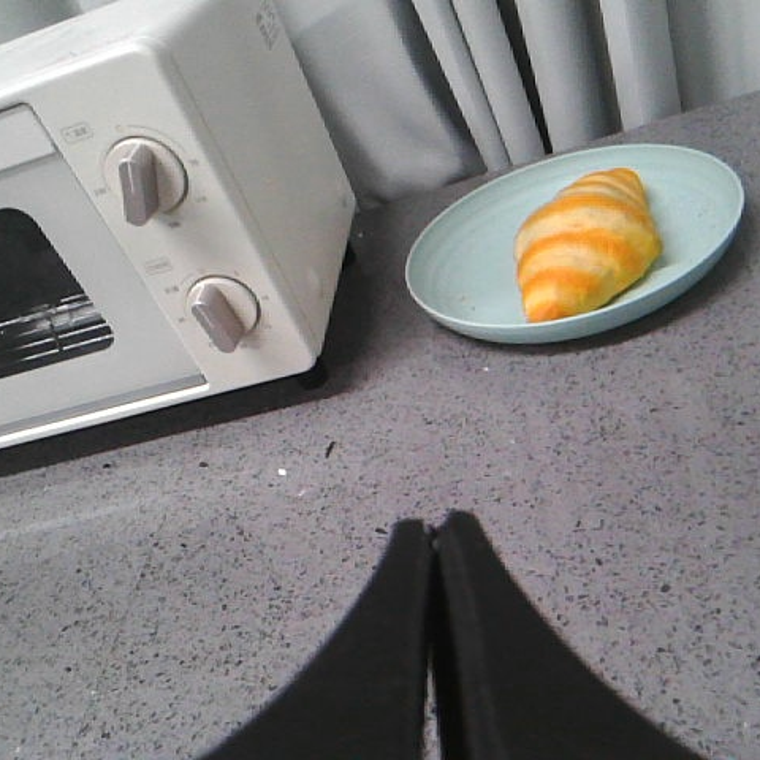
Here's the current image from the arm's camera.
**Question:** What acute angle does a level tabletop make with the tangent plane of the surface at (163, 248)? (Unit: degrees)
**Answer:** 89°

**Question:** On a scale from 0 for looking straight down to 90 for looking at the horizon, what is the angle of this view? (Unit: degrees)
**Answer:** 55°

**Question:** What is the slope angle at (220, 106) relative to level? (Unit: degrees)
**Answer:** 90°

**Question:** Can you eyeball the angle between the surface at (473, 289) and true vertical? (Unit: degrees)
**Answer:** 84°

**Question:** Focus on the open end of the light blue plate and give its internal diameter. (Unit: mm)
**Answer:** 195 millimetres

